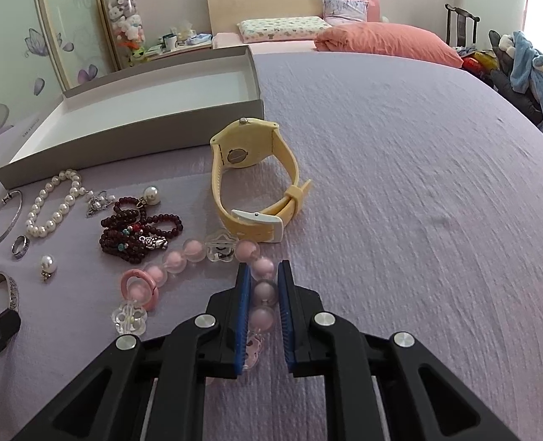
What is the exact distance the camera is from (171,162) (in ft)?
0.638

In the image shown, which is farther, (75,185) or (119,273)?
(75,185)

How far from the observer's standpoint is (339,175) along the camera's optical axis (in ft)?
0.582

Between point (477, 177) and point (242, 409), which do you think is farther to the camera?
point (477, 177)

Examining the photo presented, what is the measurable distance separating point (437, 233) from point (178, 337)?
0.156m

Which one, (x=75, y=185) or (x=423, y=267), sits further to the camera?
(x=75, y=185)

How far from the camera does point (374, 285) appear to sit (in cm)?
12.6

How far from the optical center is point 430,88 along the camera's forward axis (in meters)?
0.295

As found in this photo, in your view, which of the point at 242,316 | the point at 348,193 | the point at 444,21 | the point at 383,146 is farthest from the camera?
the point at 444,21

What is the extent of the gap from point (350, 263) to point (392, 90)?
263 millimetres

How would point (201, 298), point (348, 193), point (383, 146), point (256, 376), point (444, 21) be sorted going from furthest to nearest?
1. point (444, 21)
2. point (383, 146)
3. point (348, 193)
4. point (201, 298)
5. point (256, 376)

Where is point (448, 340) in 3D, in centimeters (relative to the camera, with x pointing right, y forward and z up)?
(9.2, 10.1, -6.4)

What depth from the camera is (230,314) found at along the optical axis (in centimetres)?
8.0

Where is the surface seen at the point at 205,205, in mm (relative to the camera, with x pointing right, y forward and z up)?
(-42, 165, 10)

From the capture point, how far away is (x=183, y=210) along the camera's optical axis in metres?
0.163

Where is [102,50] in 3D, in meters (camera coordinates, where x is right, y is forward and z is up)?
(-1.345, 1.401, 1.340)

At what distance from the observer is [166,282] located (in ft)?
0.429

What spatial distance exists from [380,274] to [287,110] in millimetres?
180

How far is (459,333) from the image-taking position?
4.01 inches

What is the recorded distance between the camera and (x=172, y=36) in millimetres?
1536

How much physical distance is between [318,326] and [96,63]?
2.196m

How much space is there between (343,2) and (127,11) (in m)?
1.713

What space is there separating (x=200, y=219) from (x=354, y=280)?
0.097 m
